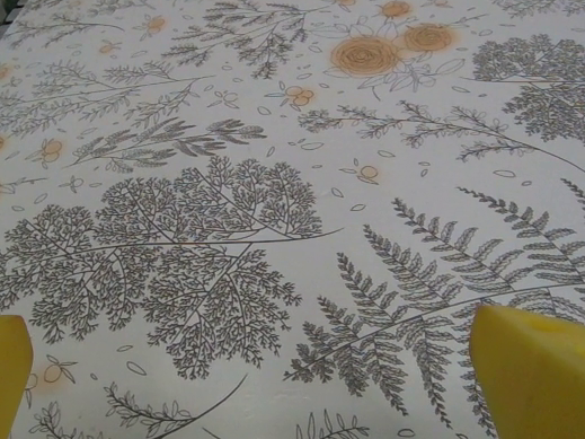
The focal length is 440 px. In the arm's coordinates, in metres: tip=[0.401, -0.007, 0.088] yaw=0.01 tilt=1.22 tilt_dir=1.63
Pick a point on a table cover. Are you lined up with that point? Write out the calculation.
Table cover: at (248, 186)
Going straight down, the gripper lands at: (276, 423)
Error right in the picture: about -0.007 m
Error up in the picture: about 0.102 m
Picture right, in the arm's axes = (cos(yaw), sin(yaw)) = (cos(0.01), sin(0.01)) = (1.000, 0.010)
Picture up, in the arm's axes = (-sin(yaw), cos(yaw)) = (-0.010, 1.000)
Move = error right * picture right + error up * picture up = -0.007 * (1.000, 0.010) + 0.102 * (-0.010, 1.000) = (-0.008, 0.102) m
New position = tip + move = (0.401, -0.007) + (-0.008, 0.102) = (0.393, 0.095) m
Length of the move = sqrt((-0.008)^2 + 0.102^2) = 0.102 m
Lined up (within 0.02 m)? 0.102 >= 0.02, so no
